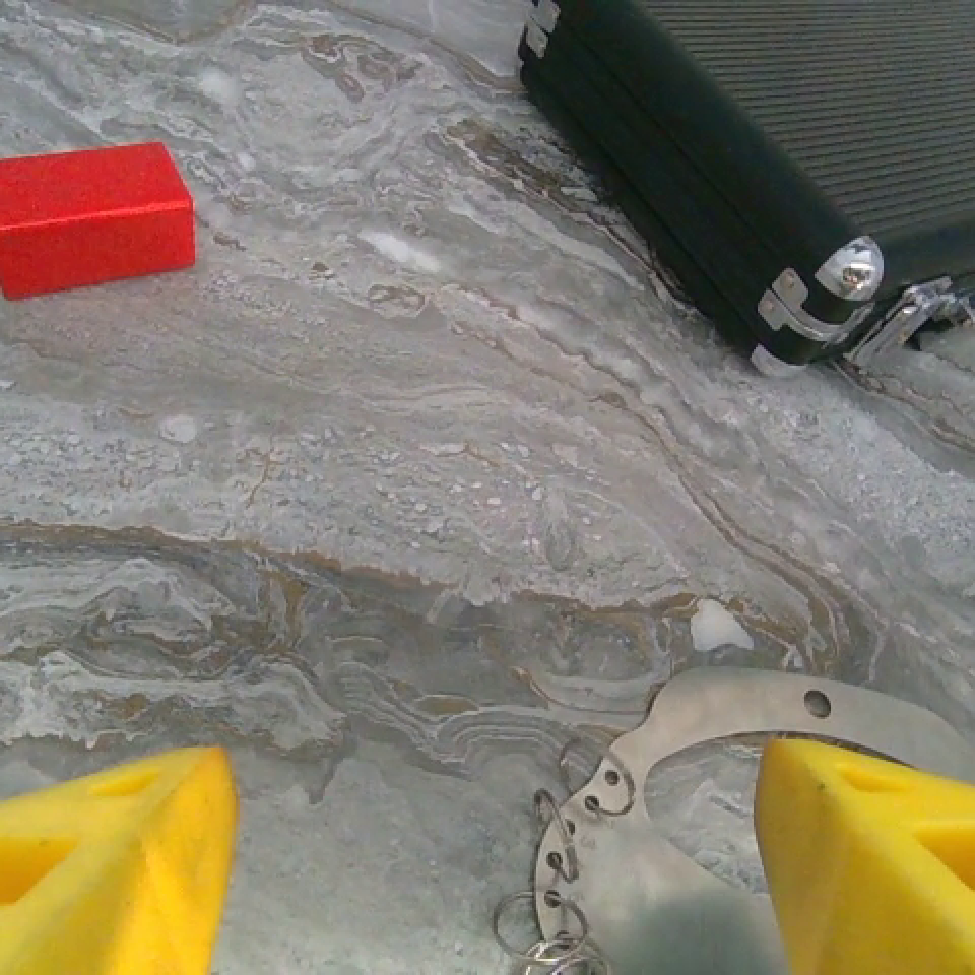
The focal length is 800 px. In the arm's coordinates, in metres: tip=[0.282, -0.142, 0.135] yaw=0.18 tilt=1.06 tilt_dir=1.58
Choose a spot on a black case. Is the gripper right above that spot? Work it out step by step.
Black case: pixel (852, 173)
Where the gripper would land: (348, 905)
Gap right in the picture ≈ 0.149 m
Gap up in the picture ≈ 0.233 m
Picture right, in the arm's axes = (cos(yaw), sin(yaw)) = (cos(0.18), sin(0.18)) = (0.984, 0.179)
Picture up, in the arm's axes = (-sin(yaw), cos(yaw)) = (-0.179, 0.984)
Move = gap right × picture right + gap up × picture up = 0.149 × (0.984, 0.179) + 0.233 × (-0.179, 0.984) = (0.105, 0.256) m
Goal = tip + move = (0.282, -0.142) + (0.105, 0.256) = (0.387, 0.114) m
Distance to move = √(0.105² + 0.256²) = 0.277 m
Lined up (within 0.02 m)? 0.277 ≥ 0.02, so no
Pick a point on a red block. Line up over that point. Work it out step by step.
Red block: pixel (80, 218)
Where the gripper would land: (348, 905)
Gap right in the picture ≈ -0.102 m
Gap up in the picture ≈ 0.175 m
Picture right, in the arm's axes = (cos(yaw), sin(yaw)) = (cos(0.18), sin(0.18)) = (0.984, 0.179)
Picture up, in the arm's axes = (-sin(yaw), cos(yaw)) = (-0.179, 0.984)
Move = gap right × picture right + gap up × picture up = -0.102 × (0.984, 0.179) + 0.175 × (-0.179, 0.984) = (-0.132, 0.154) m
Goal = tip + move = (0.282, -0.142) + (-0.132, 0.154) = (0.150, 0.012) m
Distance to move = √((-0.132)² + 0.154²) = 0.203 m
Lined up before moving (within 0.02 m)? 0.203 ≥ 0.02, so no
